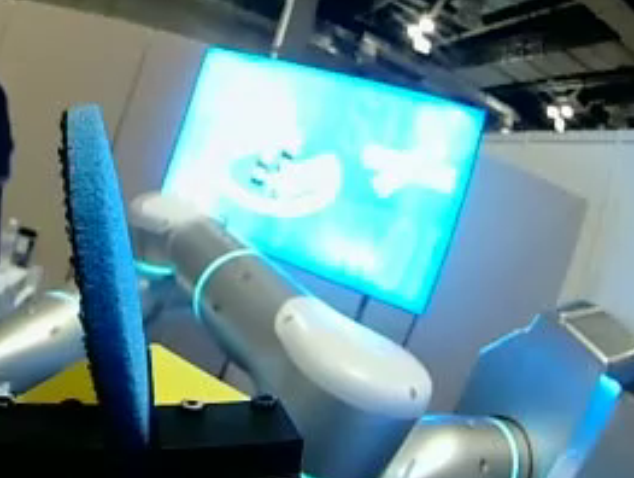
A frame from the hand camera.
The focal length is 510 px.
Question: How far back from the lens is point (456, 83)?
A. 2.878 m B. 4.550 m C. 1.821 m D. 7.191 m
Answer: D.

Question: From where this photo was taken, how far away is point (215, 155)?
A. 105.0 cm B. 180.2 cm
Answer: B.

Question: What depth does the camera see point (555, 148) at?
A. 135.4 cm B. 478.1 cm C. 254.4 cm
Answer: C.

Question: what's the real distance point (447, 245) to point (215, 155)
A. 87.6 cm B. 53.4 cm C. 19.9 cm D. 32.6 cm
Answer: A.

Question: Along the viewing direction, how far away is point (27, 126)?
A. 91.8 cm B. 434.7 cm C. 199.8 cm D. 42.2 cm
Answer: C.

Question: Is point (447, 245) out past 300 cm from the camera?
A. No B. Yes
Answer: A.

